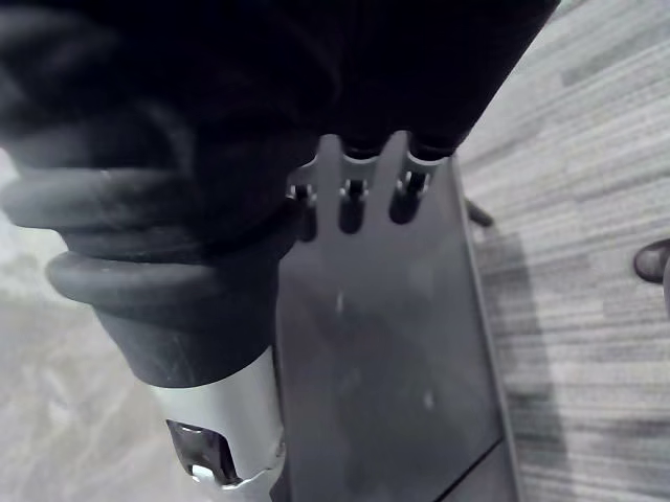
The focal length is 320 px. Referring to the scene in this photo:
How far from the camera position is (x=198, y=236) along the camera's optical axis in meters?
0.081

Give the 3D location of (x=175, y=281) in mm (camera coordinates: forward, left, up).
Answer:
(86, 41, -5)

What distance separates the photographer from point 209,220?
7.9 centimetres

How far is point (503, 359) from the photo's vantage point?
2.014 ft

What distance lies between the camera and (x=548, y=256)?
1.863ft

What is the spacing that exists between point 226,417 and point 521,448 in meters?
0.664

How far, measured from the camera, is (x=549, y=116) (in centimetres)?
57.4

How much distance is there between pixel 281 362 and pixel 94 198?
0.150 metres

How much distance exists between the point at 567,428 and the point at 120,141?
0.716m

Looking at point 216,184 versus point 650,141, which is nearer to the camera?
point 216,184

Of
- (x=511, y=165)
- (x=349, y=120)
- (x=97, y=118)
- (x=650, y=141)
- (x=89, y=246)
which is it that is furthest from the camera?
(x=511, y=165)

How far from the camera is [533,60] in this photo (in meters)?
0.595

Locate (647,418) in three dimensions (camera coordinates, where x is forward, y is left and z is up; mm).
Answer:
(457, -475, -229)

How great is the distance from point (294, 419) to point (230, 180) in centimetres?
16.8

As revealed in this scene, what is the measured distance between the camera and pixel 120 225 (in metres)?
0.075

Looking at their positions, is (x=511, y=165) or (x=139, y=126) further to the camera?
(x=511, y=165)

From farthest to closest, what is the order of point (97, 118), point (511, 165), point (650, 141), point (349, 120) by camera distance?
1. point (511, 165)
2. point (650, 141)
3. point (349, 120)
4. point (97, 118)

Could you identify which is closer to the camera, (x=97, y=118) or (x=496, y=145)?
(x=97, y=118)

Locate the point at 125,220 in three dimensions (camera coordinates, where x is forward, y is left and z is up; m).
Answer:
(0.074, 0.047, 0.010)

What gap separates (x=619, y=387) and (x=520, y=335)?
152mm

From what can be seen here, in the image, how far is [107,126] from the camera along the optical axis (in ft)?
0.200

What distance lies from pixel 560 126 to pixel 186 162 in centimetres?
70.1

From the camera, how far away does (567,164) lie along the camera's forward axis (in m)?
0.550
